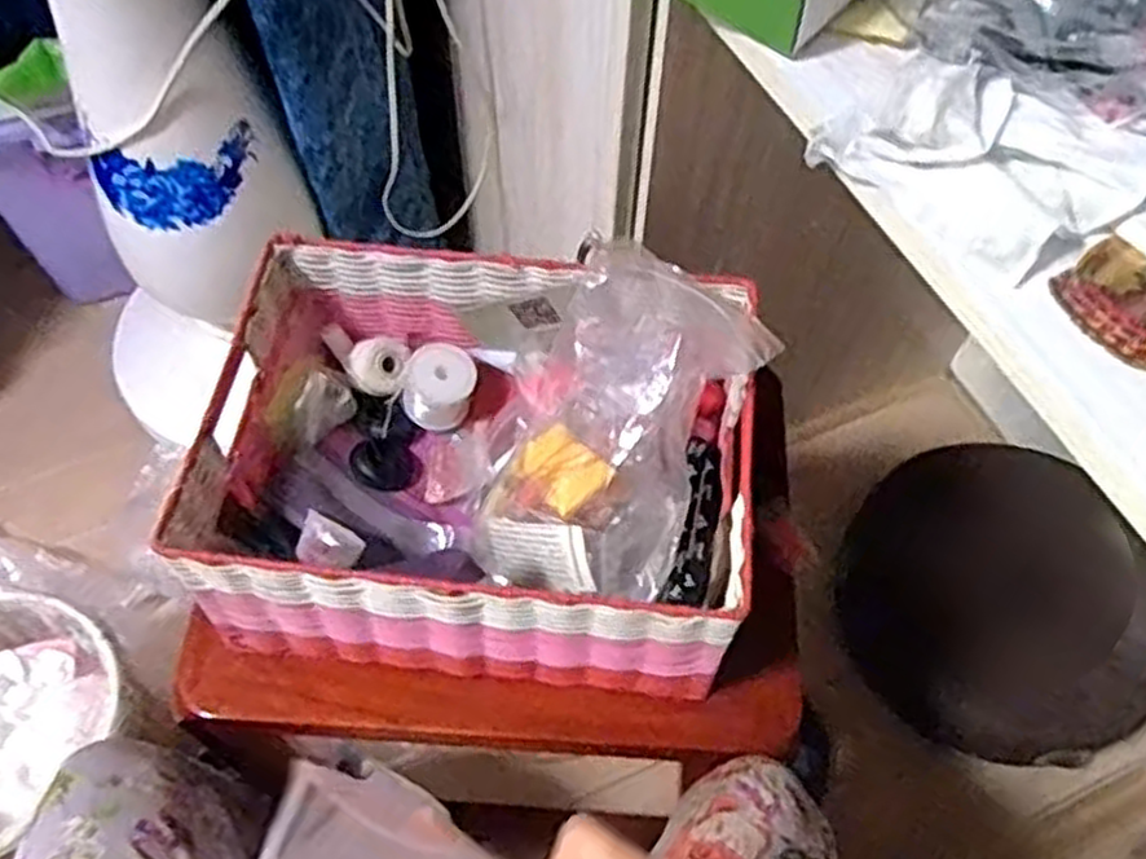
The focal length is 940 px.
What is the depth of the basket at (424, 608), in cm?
64.6
